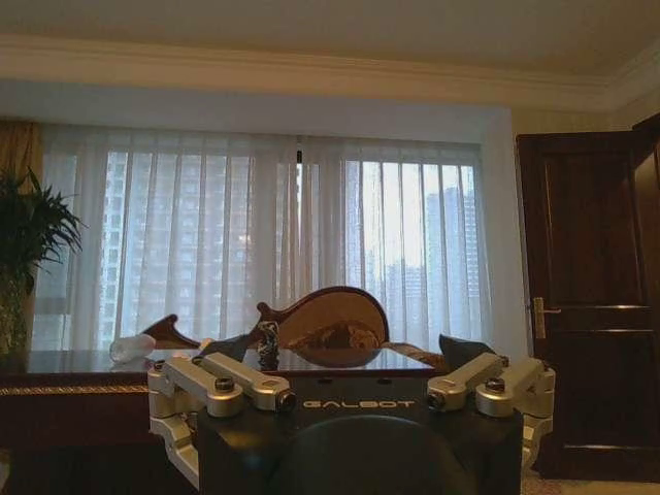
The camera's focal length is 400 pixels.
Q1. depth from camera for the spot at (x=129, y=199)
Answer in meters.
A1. about 3.1 m

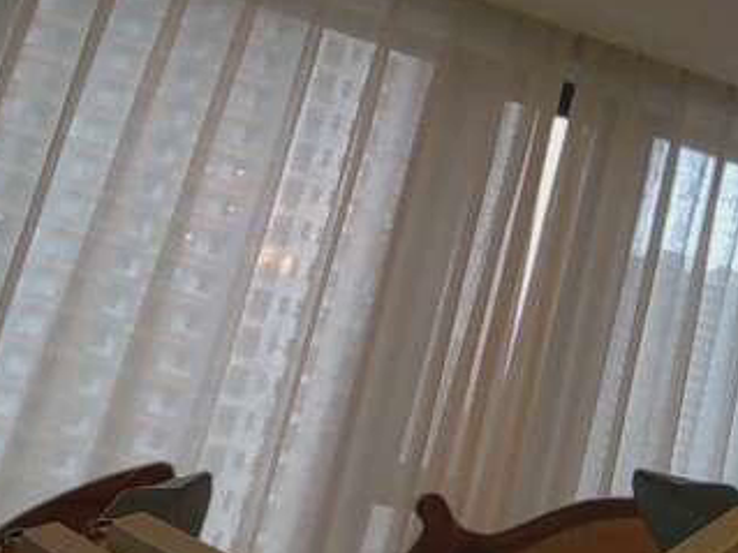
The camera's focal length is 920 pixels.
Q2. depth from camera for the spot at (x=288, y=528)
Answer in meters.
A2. about 2.4 m

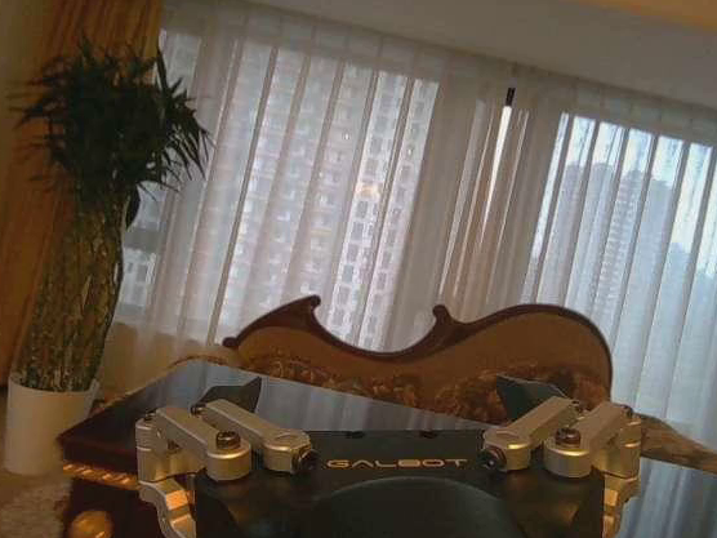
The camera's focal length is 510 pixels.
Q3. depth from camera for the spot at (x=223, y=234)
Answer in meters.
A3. about 2.8 m

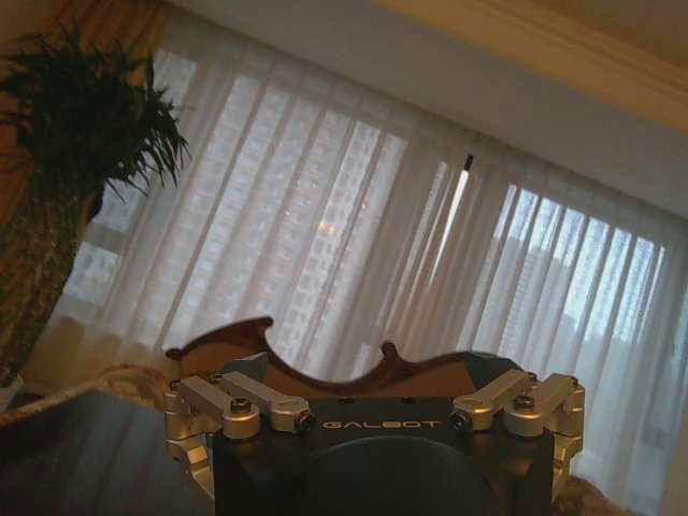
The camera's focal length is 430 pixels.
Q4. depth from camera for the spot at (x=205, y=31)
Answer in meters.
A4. about 2.5 m

